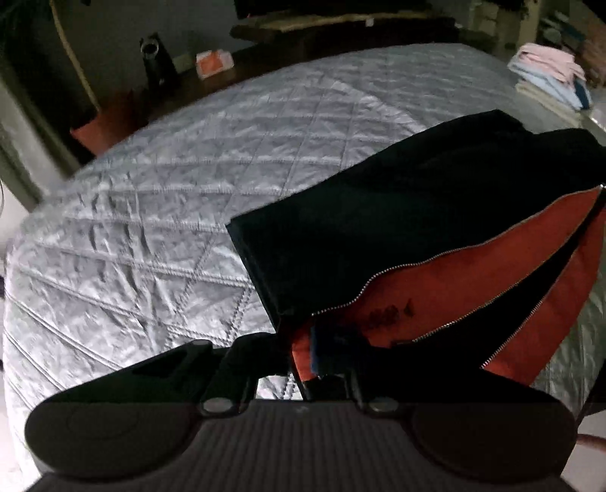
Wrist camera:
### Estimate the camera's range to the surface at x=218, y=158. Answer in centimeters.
33.8 cm, roughly.

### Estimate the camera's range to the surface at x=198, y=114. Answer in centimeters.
41.7 cm, roughly.

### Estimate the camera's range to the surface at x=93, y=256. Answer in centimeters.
27.7 cm, roughly.

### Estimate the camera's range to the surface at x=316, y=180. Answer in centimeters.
29.5 cm, roughly.

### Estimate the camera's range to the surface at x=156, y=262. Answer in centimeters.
26.0 cm, roughly.

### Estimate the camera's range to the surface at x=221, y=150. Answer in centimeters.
34.7 cm, roughly.

